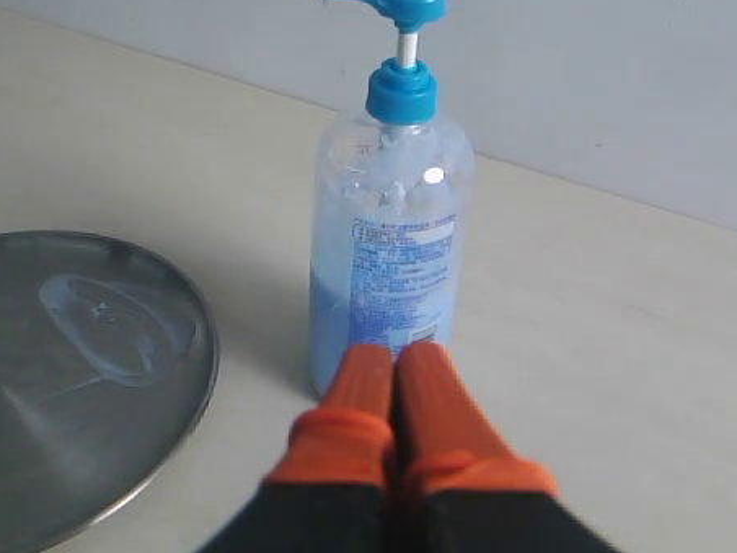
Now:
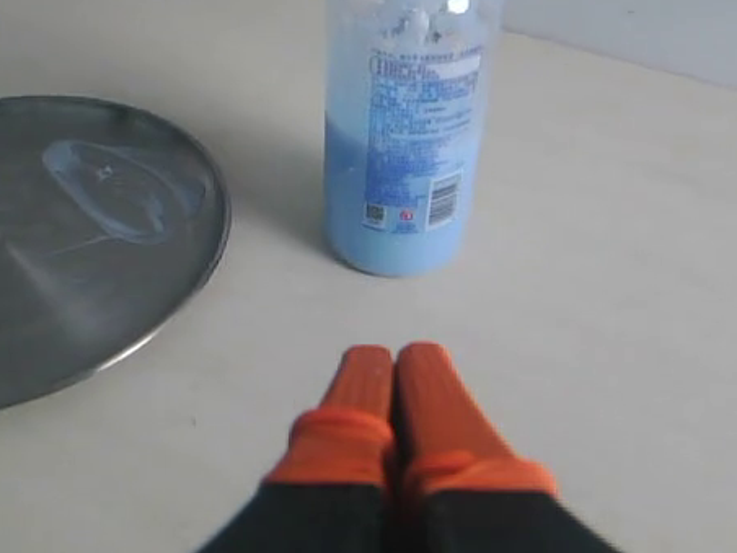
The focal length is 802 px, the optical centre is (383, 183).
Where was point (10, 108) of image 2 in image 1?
[9, 243]
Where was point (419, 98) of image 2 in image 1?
[398, 261]
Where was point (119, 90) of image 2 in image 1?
[114, 221]
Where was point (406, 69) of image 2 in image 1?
[386, 236]
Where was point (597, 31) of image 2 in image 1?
[568, 159]
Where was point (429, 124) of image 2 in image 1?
[407, 283]
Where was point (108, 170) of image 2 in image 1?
[102, 307]
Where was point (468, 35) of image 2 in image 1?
[442, 205]
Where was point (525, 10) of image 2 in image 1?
[501, 138]
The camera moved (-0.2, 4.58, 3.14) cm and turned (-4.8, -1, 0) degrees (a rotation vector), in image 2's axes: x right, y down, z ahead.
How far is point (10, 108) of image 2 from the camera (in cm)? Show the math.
Match in image 1: (9, 243)
Lens distortion: small
Corrected for the turn = (9, 243) rotated by (4.8, 1, 0) degrees = (27, 175)
Parallax in y = 175 - 108 = 67 px
Pixels from centre = 175 - 183 = -8 px
Depth = (focal length · move down - pixels from centre · move ahead) / parallax = (802 · 4.58 - (-8) · 3.14) / 67 = (3673.16 - (-25.12)) / 67 = 3698.28 / 67 = 55.2 cm
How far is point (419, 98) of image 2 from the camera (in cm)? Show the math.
Match in image 1: (398, 261)
Lens distortion: small
Corrected for the turn = (398, 261) rotated by (4.8, 1, 0) degrees = (412, 194)
Parallax in y = 194 - 98 = 96 px
Pixels from centre = 194 - 183 = 11 px
Depth = (focal length · move down - pixels from centre · move ahead) / parallax = (802 · 4.58 - 11 · 3.14) / 96 = (3673.16 - 34.54) / 96 = 3638.62 / 96 = 37.9 cm
